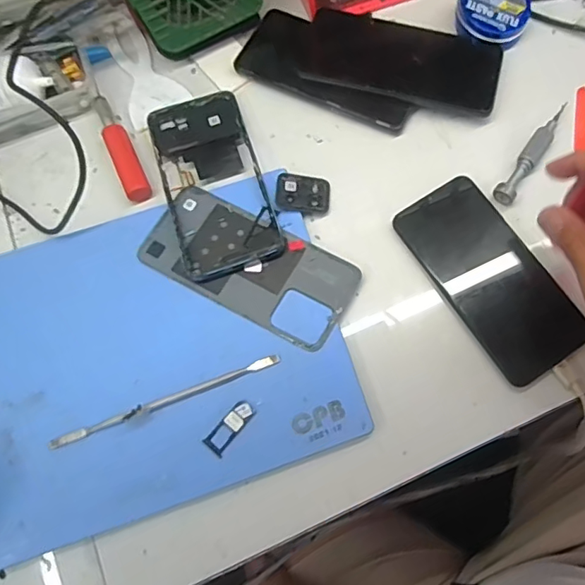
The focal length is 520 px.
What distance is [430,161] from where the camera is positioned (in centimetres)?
41.4

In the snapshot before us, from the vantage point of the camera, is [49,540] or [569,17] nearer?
[49,540]

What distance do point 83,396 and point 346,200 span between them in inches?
9.48

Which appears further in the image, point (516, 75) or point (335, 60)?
point (335, 60)

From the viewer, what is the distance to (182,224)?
423 millimetres

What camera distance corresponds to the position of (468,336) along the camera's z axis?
361 mm

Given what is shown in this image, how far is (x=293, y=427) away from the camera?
360mm

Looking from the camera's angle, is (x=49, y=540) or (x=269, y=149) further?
(x=269, y=149)

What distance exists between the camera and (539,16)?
17.13 inches

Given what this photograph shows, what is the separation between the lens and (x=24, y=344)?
41.9 cm

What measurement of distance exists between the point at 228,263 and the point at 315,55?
240 millimetres

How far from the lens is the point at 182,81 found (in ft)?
1.580

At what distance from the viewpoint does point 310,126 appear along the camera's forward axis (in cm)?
44.7

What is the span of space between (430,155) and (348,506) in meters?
0.279

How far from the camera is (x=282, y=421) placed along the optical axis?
0.363m

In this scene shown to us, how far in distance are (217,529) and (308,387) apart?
0.110 metres

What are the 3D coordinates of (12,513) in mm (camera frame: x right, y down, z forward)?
(-178, 146, 378)

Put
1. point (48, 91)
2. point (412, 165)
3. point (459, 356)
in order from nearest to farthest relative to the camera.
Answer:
point (459, 356) → point (412, 165) → point (48, 91)

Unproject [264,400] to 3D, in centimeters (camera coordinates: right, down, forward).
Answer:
(-1.7, 7.6, 37.0)

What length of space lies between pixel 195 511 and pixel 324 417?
107 mm

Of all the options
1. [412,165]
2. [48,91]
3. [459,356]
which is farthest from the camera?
[48,91]

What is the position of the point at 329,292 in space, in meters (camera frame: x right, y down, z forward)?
(0.029, 0.001, 0.388)

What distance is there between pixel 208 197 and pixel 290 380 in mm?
162
